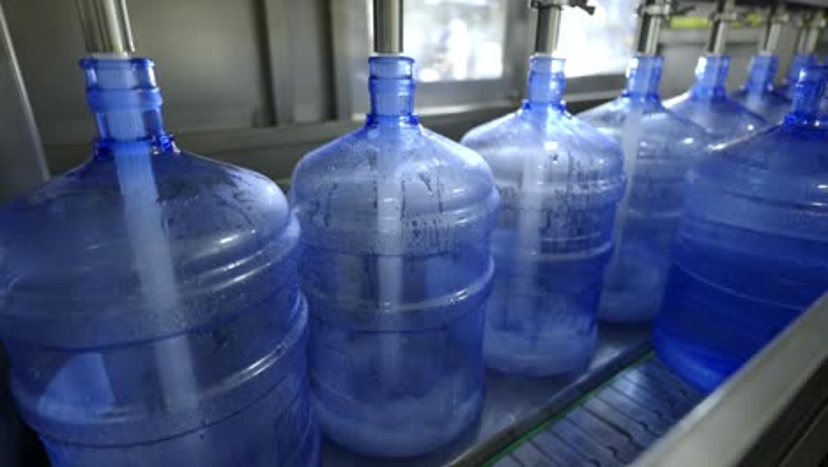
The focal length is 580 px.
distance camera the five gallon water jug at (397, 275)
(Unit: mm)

I'd say 714 mm.

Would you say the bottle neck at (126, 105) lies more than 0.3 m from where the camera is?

Yes

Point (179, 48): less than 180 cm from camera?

Yes

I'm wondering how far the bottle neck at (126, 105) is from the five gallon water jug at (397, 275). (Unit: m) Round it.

Just about 0.35 m.

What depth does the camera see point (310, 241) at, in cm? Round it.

72 cm, roughly.

